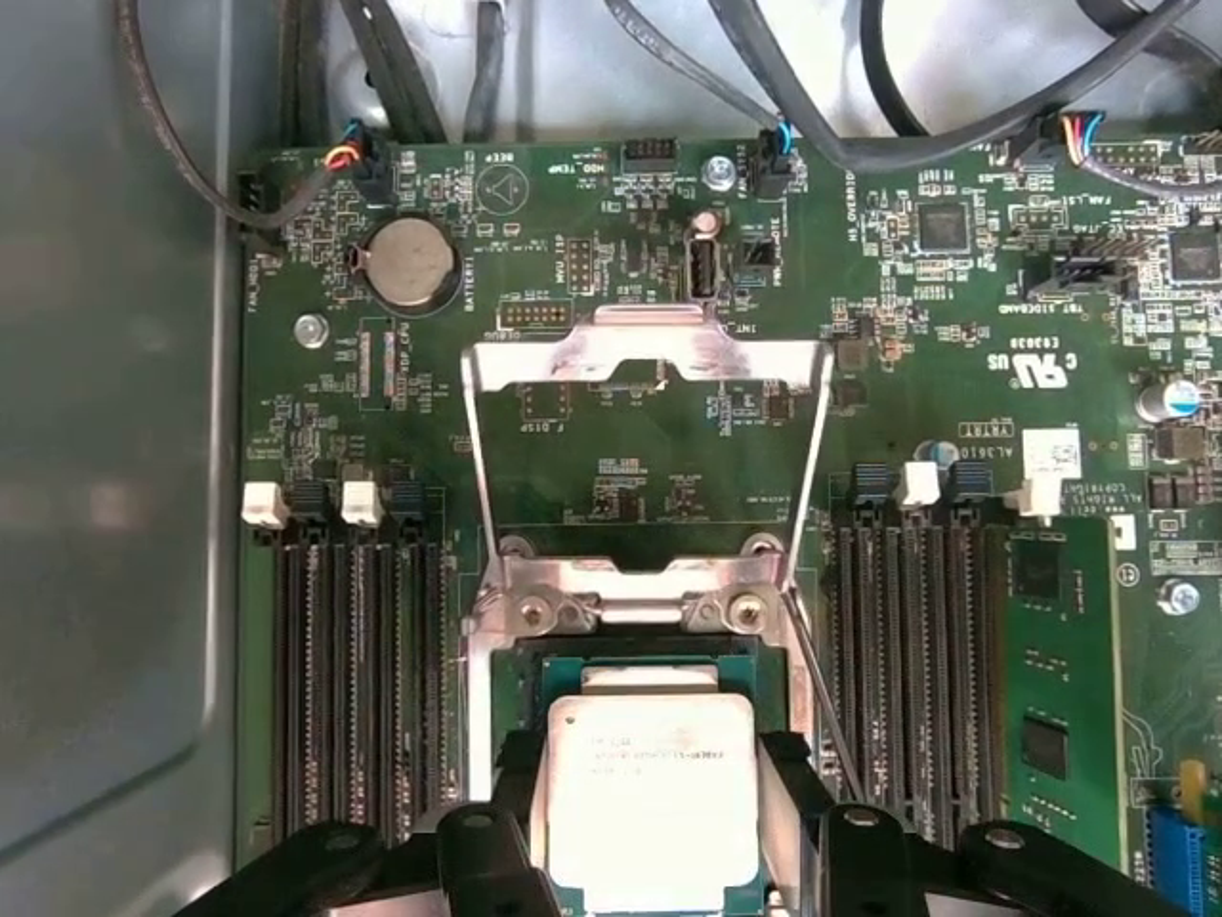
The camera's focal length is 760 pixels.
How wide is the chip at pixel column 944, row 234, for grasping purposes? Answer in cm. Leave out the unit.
1.2
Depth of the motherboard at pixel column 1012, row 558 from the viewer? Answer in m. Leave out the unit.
0.158
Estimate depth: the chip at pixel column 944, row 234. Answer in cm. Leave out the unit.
17.4
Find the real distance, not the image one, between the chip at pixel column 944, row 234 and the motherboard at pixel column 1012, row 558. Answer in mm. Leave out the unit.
75
